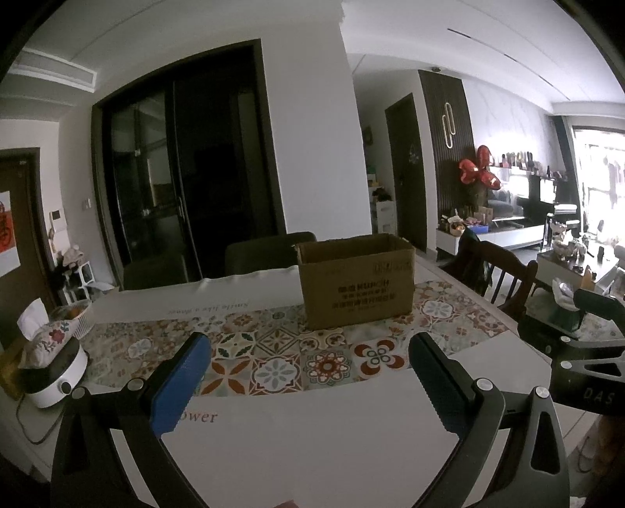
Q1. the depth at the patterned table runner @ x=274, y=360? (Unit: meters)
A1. 0.416m

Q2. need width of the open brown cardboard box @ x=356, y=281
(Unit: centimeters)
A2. 22.5cm

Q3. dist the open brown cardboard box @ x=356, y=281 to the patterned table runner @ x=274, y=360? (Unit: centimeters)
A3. 21.3cm

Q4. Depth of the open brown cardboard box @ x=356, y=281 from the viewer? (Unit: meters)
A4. 0.448m

